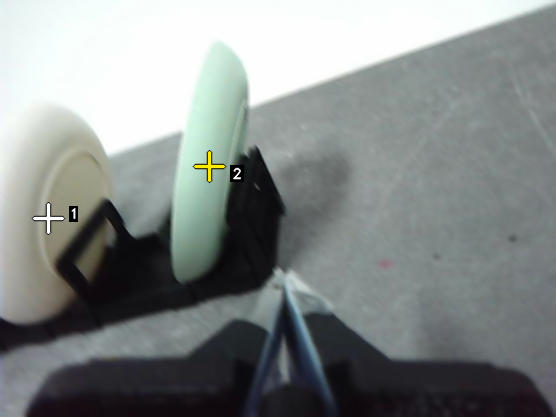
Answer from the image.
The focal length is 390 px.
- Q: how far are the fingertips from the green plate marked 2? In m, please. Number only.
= 0.145
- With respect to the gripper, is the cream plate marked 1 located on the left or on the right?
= left
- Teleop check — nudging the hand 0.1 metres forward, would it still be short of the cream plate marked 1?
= Yep
